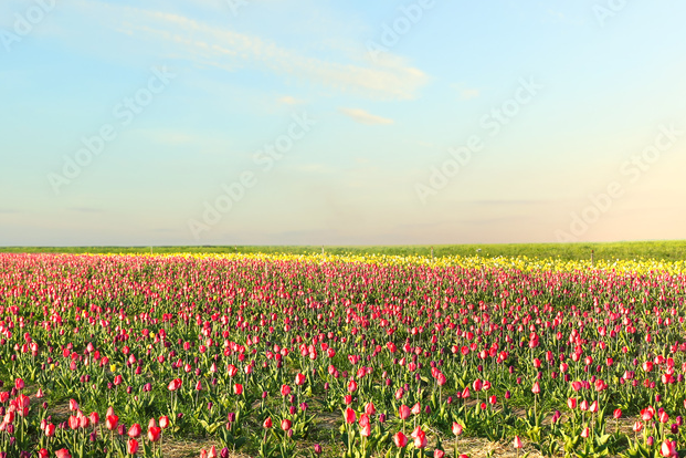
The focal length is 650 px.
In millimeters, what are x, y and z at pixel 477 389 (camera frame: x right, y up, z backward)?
(1415, -1675, -6976)

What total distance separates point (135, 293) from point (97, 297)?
0.90 m

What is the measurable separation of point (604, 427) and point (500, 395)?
4.20 ft

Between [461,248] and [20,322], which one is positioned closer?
[20,322]

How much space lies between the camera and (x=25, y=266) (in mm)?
21983

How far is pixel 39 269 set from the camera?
20238 millimetres

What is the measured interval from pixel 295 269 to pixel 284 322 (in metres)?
8.06

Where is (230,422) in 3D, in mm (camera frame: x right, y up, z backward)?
(-1122, -1913, -6716)

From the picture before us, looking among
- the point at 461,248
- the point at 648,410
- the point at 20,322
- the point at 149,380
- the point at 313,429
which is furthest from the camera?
the point at 461,248

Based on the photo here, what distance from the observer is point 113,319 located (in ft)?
40.4

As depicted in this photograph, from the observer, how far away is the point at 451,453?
640 centimetres

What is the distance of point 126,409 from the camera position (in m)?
7.46

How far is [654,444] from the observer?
6.21m

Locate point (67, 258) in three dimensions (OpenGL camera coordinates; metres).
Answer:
(-10.84, -1.13, -26.08)

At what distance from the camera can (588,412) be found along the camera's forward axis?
7420 mm

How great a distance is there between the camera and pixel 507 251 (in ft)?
142

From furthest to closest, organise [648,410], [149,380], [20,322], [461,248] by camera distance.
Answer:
1. [461,248]
2. [20,322]
3. [149,380]
4. [648,410]

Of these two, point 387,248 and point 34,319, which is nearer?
point 34,319

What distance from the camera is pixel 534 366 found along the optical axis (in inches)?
350

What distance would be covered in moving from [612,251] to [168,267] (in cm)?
3213

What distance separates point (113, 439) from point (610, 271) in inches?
669

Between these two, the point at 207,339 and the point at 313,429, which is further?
the point at 207,339

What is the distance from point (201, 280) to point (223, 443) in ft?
36.2
